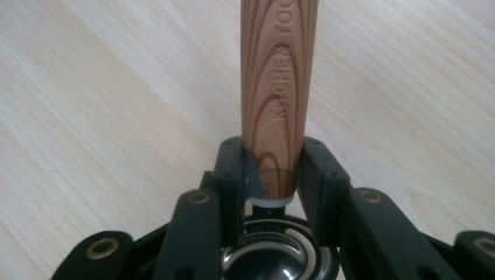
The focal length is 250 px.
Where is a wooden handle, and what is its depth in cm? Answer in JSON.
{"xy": [279, 20], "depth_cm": 7.4}
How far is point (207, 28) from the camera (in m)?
0.171
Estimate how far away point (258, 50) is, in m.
0.078
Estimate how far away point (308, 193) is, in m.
0.086
